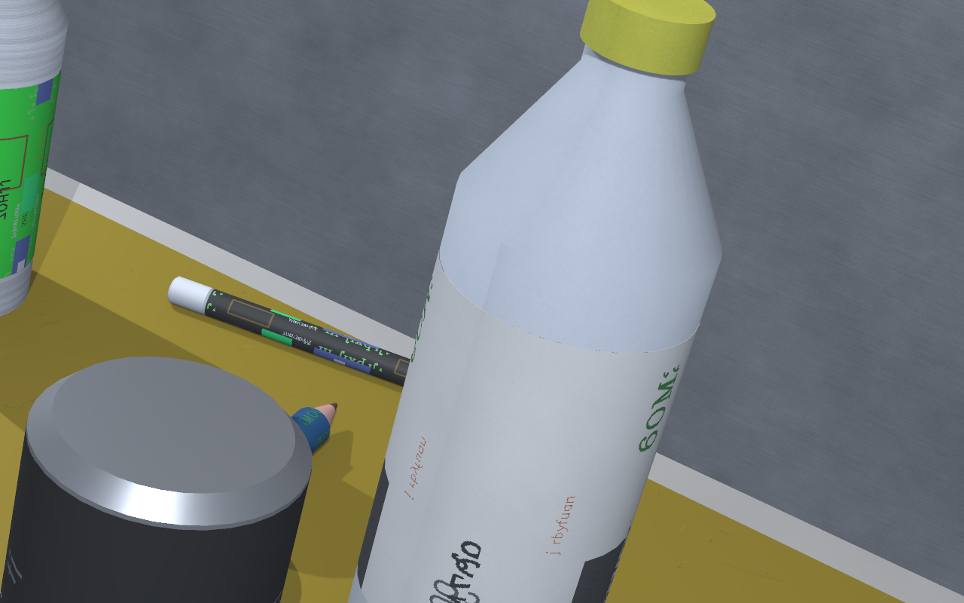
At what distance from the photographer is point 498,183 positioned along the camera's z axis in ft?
1.499

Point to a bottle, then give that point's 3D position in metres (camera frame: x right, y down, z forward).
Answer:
(553,332), at (0.017, 0.007, 0.453)

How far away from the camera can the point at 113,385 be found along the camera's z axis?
0.355m

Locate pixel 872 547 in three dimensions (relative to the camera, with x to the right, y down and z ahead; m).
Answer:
(0.207, 0.131, 1.006)

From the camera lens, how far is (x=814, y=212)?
958mm

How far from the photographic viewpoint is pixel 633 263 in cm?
44.7

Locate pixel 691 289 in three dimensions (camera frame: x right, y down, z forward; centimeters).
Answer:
(5.1, -0.3, 45.9)

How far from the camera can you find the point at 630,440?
475mm

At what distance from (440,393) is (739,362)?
0.549 metres

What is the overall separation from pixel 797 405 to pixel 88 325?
474 millimetres

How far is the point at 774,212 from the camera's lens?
96.7 centimetres

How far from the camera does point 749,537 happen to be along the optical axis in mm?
616

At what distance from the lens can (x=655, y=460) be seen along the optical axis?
25.40 inches

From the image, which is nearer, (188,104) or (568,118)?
(568,118)

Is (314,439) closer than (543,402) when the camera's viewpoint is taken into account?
No

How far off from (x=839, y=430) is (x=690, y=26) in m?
0.585

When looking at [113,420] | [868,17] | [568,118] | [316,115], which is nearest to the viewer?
[113,420]

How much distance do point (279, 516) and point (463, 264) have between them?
13.4 centimetres
